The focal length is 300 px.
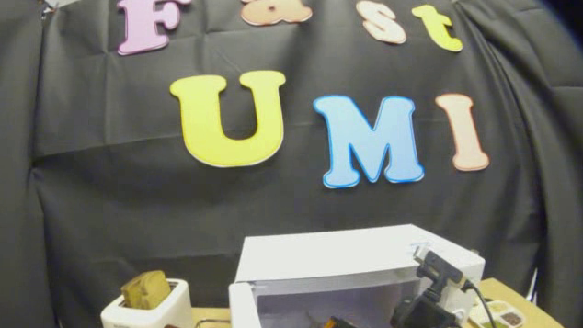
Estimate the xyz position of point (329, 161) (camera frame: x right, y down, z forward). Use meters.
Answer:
(0.118, -0.012, 0.903)

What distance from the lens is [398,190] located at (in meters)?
0.936

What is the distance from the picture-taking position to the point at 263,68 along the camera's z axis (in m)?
0.931

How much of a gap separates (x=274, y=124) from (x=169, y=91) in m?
0.348

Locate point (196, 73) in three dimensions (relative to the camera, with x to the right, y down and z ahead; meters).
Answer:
(-0.284, -0.345, 0.885)

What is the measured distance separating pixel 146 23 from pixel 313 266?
1.062 m

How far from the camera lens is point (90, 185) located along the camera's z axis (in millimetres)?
715

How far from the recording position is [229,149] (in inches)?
33.42

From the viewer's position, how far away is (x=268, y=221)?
0.834 meters

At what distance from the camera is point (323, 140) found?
91.0 centimetres

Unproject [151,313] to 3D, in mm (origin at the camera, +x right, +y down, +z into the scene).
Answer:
(-236, 304, 414)

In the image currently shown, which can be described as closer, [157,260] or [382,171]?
[157,260]

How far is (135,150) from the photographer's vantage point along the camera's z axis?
0.775 meters

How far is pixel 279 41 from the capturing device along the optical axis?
95.7cm

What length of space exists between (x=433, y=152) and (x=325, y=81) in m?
0.462

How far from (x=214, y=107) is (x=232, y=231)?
16.88 inches

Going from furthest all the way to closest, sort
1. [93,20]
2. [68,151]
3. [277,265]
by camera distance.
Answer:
[93,20], [68,151], [277,265]

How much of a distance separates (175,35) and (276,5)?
40.9 centimetres

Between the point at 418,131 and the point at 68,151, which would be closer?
the point at 68,151

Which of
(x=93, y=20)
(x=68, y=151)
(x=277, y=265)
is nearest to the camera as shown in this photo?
(x=277, y=265)

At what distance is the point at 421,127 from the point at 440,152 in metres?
0.117

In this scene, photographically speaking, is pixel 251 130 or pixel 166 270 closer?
pixel 166 270

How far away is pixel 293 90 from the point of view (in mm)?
929
